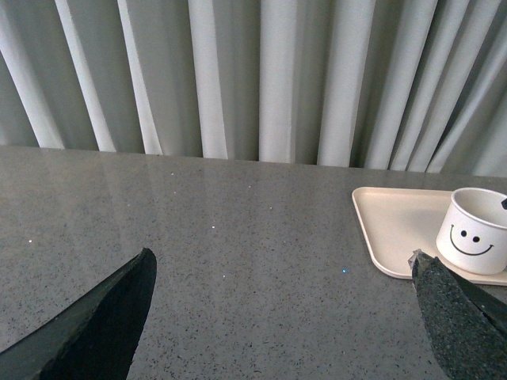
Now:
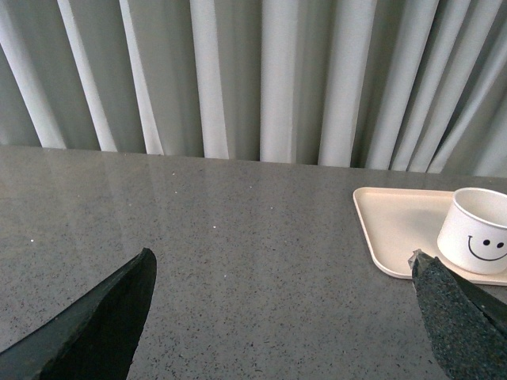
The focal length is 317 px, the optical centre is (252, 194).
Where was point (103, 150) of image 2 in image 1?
[101, 150]
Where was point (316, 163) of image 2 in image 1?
[315, 163]
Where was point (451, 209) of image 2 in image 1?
[450, 209]
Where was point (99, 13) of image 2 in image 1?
[97, 13]
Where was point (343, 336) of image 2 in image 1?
[342, 337]
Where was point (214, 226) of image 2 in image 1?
[213, 226]
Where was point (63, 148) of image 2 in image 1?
[62, 148]
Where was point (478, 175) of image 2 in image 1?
[477, 174]
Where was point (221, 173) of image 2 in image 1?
[220, 173]
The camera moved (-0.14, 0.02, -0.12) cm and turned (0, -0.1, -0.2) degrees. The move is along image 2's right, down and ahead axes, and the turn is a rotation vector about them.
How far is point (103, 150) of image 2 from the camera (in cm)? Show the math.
In image 1: (101, 150)
Lens distortion: small
With the camera's turn undone = (101, 150) rotated by (0, 0.1, 0.2) degrees = (102, 150)
Parallax in x = 102 - 103 = -1 px, too small to triangulate
Depth ≈ 75.0 cm
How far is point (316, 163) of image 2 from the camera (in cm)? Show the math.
In image 1: (315, 163)
Lens distortion: small
With the camera's turn undone = (315, 163) rotated by (0, 0.1, 0.2) degrees = (316, 163)
Parallax in x = 316 - 316 = 0 px, too small to triangulate
Depth ≈ 73.4 cm
